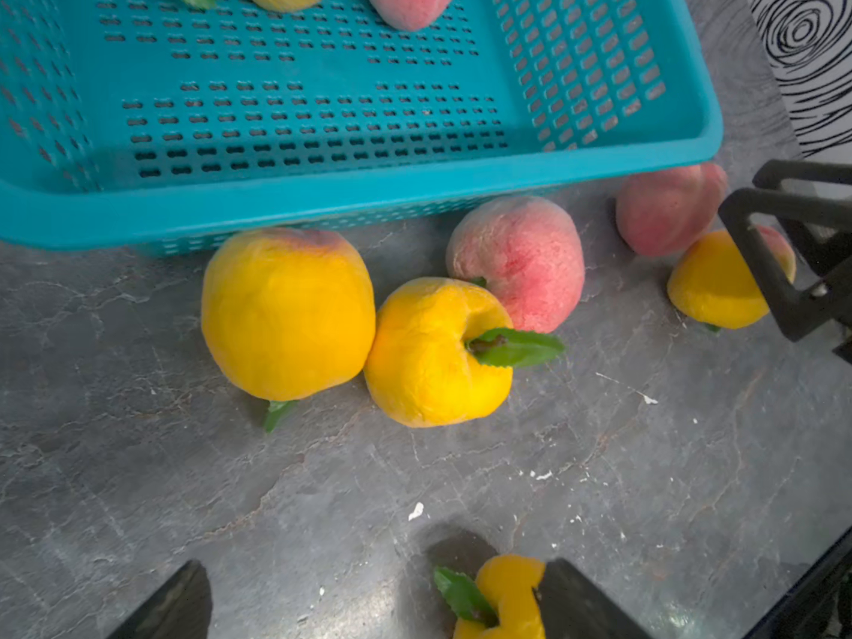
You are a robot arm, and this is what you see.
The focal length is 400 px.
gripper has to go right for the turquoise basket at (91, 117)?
No.

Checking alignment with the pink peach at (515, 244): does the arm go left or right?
right

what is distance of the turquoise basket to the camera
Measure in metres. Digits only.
0.197

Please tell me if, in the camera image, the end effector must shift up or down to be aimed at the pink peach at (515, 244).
up

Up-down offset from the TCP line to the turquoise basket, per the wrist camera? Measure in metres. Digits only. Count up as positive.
0.095

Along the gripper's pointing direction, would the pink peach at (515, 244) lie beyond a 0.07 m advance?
Yes.

